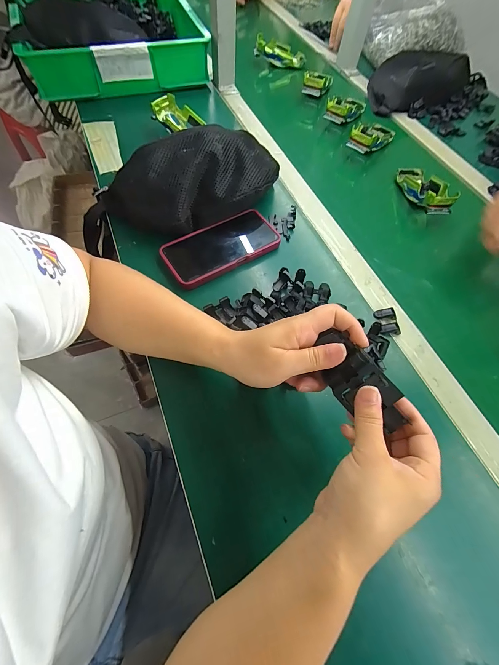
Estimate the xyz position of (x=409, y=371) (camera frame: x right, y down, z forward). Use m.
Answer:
(0.201, 0.050, 0.359)

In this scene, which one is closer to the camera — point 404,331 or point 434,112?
point 404,331

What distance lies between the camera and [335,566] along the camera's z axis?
18.1 cm

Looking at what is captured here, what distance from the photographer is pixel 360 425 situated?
0.715 ft

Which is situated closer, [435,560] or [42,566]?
[42,566]

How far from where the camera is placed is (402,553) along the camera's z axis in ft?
0.872

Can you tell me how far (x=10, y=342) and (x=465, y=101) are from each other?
94.7cm

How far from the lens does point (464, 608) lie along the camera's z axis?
0.250 metres

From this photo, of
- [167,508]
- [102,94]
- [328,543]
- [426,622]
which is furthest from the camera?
[102,94]

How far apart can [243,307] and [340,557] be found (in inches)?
10.23

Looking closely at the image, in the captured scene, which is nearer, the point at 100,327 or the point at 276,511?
the point at 276,511

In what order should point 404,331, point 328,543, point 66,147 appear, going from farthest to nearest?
1. point 66,147
2. point 404,331
3. point 328,543

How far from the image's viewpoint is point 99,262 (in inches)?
12.81

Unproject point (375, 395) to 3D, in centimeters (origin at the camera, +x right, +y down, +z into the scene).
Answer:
(9.9, 4.9, 22.3)

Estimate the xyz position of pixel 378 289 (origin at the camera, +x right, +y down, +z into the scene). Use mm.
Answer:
(183, -62, 405)

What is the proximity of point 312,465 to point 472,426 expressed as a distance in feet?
0.629

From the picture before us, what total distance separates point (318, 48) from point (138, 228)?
78.5 centimetres

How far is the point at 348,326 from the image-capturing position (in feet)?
0.805

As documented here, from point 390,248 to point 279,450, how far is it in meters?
0.469

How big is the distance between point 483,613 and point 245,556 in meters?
0.212

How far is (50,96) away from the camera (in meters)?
0.561

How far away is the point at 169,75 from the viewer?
585 mm

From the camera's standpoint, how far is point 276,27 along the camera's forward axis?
101.2 cm
